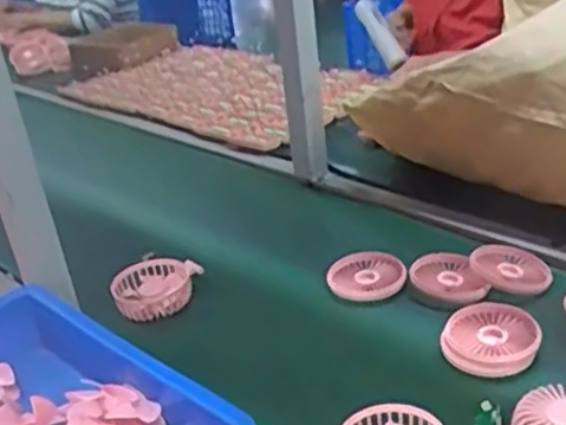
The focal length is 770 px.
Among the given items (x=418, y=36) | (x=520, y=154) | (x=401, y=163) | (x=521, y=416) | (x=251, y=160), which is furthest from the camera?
(x=418, y=36)

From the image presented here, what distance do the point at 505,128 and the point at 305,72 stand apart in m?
0.29

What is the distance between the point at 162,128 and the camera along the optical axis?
1836 millimetres

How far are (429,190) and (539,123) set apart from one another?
381 mm

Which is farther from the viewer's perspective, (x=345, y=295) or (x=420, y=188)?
(x=420, y=188)

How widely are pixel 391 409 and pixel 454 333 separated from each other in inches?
5.36

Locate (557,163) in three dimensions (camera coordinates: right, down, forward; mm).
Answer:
(331, -59, 921)

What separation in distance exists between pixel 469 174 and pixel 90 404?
584 millimetres

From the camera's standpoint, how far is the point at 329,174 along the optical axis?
46.84 inches

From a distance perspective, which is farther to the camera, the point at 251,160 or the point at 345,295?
the point at 251,160

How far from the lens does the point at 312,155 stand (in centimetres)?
115.3

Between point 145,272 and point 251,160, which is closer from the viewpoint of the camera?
point 145,272

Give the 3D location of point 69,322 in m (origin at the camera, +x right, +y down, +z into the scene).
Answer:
(-0.218, 0.112, 0.792)

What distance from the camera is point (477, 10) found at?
152.0 centimetres

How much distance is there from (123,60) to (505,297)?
1802 millimetres

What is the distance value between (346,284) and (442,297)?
110 mm

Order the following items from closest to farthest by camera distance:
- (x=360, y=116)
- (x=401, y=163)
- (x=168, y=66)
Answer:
1. (x=360, y=116)
2. (x=401, y=163)
3. (x=168, y=66)

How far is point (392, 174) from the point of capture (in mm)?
1259

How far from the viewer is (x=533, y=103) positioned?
2.930 feet

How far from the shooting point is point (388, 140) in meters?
1.09

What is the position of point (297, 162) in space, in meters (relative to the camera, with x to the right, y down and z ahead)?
(0.022, -0.075, 1.163)

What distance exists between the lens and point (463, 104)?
3.180 ft

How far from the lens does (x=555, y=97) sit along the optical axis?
868mm
